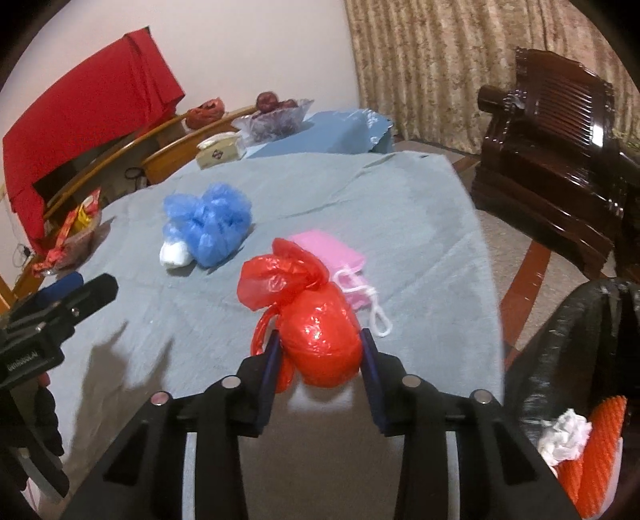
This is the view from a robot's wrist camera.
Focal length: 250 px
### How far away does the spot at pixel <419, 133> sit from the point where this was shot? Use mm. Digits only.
1805

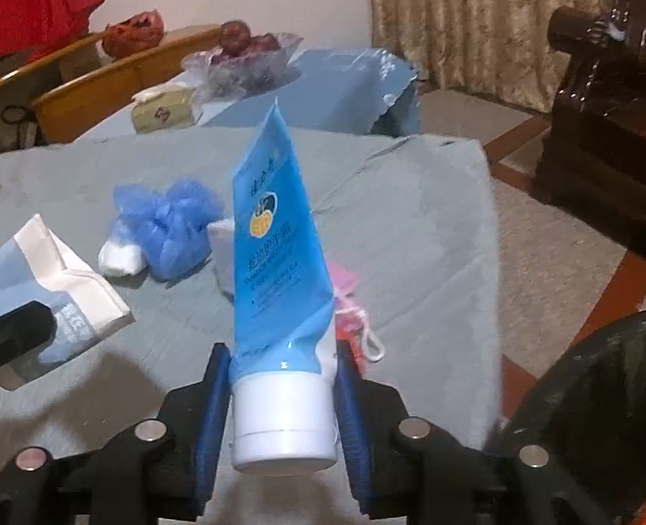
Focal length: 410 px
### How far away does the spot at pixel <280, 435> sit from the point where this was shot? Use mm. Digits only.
90

